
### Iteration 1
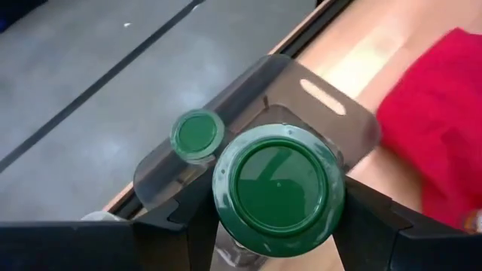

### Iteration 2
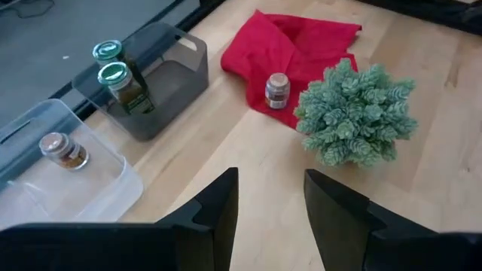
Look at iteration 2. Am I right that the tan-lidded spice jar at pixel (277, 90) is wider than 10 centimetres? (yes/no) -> No.
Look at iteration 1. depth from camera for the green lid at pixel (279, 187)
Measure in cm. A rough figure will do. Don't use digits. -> Eight centimetres.
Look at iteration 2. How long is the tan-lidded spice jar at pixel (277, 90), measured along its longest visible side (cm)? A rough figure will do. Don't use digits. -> Six centimetres.
